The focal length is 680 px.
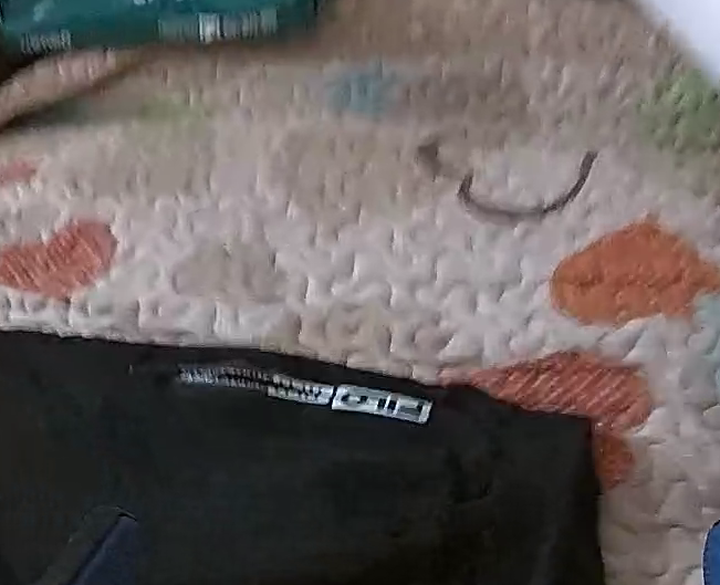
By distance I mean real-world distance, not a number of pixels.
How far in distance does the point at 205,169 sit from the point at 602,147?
0.944 ft

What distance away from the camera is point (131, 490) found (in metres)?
0.294

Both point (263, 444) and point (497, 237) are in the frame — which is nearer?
point (263, 444)

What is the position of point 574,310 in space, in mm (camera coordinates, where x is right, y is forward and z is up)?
(114, 350, -9)

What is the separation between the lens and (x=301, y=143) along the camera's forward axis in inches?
19.66

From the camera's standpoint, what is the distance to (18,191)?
508mm

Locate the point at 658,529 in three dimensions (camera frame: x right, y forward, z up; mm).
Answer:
(127, 260, -102)

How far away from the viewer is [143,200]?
47.3cm

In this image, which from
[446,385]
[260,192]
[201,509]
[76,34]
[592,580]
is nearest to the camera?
[592,580]

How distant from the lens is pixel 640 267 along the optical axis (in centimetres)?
36.3

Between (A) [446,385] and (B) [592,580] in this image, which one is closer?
(B) [592,580]

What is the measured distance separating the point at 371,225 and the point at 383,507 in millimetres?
196

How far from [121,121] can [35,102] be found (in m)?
0.096

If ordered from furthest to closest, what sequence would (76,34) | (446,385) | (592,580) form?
(76,34)
(446,385)
(592,580)

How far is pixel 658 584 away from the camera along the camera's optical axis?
0.797 feet

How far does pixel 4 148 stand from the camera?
0.560 meters

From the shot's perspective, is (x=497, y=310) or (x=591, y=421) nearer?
(x=591, y=421)

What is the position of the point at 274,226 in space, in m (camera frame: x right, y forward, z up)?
(-0.055, 0.434, 0.043)

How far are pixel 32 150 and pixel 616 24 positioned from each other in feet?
1.666

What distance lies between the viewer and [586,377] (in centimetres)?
31.9

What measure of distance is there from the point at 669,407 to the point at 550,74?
298 mm

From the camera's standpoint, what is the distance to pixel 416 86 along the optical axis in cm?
51.7

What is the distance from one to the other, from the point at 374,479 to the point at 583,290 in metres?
0.160
